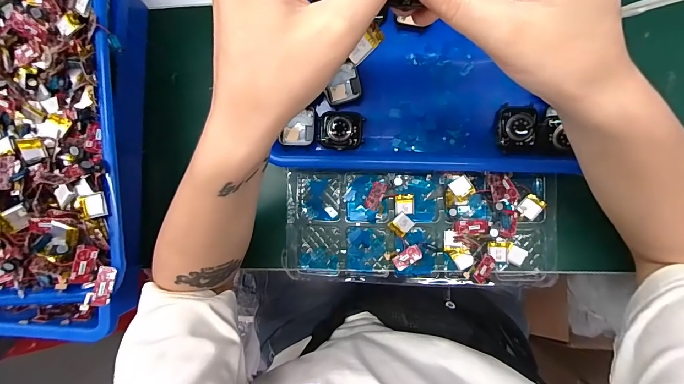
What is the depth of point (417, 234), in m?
0.330
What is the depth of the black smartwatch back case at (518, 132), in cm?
32.0
